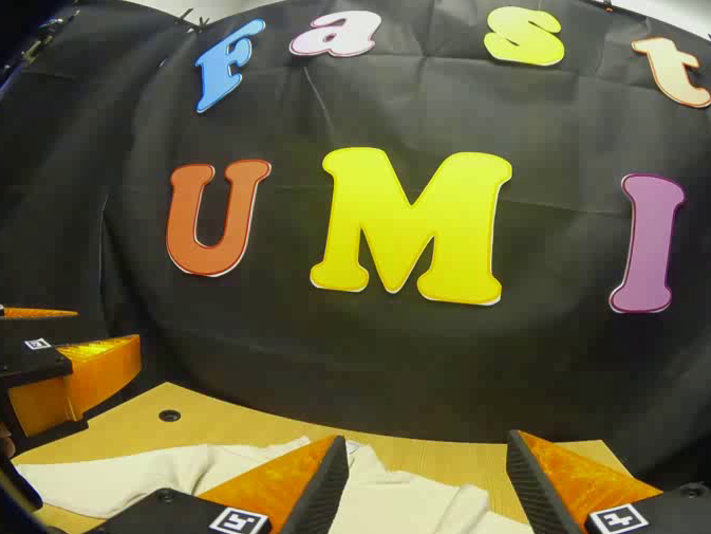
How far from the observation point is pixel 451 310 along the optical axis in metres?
0.599

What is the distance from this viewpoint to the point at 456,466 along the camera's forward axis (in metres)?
0.503

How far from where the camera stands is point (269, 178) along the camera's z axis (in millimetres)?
707

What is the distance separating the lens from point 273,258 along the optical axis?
0.704m

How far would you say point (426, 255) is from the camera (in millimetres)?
611

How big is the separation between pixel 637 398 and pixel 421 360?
500 millimetres

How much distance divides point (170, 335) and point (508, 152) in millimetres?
946

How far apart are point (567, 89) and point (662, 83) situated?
29.6cm

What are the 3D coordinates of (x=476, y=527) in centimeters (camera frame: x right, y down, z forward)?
(14.6, 42.3, 32.4)

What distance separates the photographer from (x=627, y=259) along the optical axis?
0.495 m

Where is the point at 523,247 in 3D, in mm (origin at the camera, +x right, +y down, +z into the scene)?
(301, -43, 557)

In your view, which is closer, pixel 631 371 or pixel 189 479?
pixel 189 479

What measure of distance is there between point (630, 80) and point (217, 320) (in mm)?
1164

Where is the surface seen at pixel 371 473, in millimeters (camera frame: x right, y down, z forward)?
(7, 400, 485)

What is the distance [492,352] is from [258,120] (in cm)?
78.2

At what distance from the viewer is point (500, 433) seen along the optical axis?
1.909 feet

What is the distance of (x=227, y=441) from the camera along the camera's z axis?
1.864ft

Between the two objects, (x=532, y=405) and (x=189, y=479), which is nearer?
(x=189, y=479)

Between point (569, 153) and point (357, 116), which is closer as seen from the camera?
point (569, 153)

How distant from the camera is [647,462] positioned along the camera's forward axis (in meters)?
0.454

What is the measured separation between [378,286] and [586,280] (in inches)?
15.75
